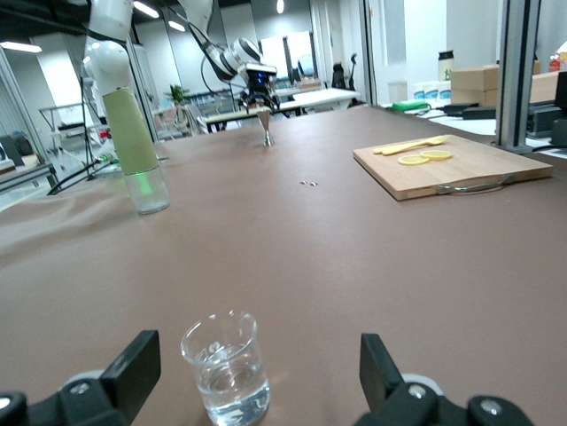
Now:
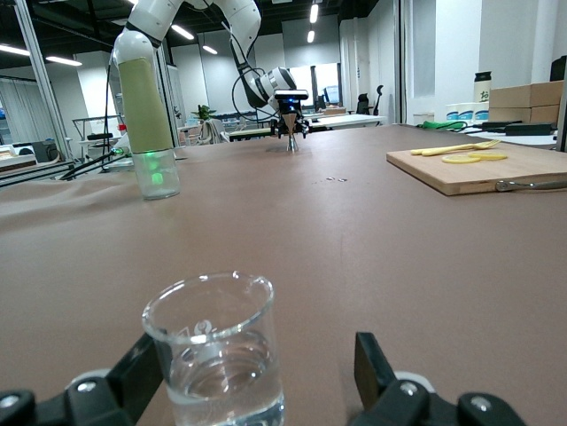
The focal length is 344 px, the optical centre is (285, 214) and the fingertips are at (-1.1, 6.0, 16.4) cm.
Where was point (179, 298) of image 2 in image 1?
[198, 333]
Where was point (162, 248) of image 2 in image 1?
[166, 268]
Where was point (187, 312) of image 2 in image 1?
[203, 340]
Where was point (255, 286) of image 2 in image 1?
[244, 320]
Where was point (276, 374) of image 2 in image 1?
[263, 371]
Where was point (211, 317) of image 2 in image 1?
[219, 339]
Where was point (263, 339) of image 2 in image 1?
[253, 350]
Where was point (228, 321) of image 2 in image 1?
[231, 338]
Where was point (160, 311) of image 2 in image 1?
[188, 344]
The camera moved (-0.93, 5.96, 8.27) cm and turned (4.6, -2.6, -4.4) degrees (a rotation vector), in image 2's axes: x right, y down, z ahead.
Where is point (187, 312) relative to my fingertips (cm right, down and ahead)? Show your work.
Match in image 1: (203, 340)
Lens distortion: small
Corrected for the turn = (203, 340) rotated by (-4.6, 2.6, 4.4) degrees = (206, 364)
Parallax in y = 364 - 312 = 52 px
Pixels from centre = 364 - 214 = 150 px
Depth = (focal length * move down - pixels from centre * move ahead) / parallax = (344 * 5.96 - 150 * 8.27) / 52 = (2050.24 - 1240.5) / 52 = 809.74 / 52 = 15.6 cm
Right of the camera = (x - centre x) * depth / focal length = (187 - 285) * 15.6 / 344 = -4.4 cm
Down from the camera = (y - centre y) * depth / focal length = (312 - 214) * 15.6 / 344 = 4.4 cm
From the fingertips = (right, down, depth) - fingertips = (-4.4, 4.4, 15.6) - (-1.1, 6.0, 16.4) = (-3.3, -1.6, -0.8) cm
Would the fingertips close on that exact spot? maybe
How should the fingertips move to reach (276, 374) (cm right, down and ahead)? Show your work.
Match in image 1: (263, 371)
Lens distortion: small
Corrected for the turn = (263, 371) rotated by (-4.6, 2.6, 4.4) degrees = (265, 404)
Parallax in y = 404 - 374 = 30 px
Pixels from centre = 404 - 214 = 190 px
Depth = (focal length * move down - pixels from centre * move ahead) / parallax = (344 * 5.96 - 190 * 8.27) / 30 = (2050.24 - 1571.3) / 30 = 478.94 / 30 = 16.0 cm
Right of the camera = (x - centre x) * depth / focal length = (276 - 285) * 16.0 / 344 = -0.4 cm
Down from the camera = (y - centre y) * depth / focal length = (374 - 214) * 16.0 / 344 = 7.4 cm
From the fingertips = (right, down, depth) - fingertips = (-0.4, 7.4, 16.0) - (-1.1, 6.0, 16.4) = (0.7, 1.4, -0.4) cm
Would the fingertips close on that exact spot? maybe
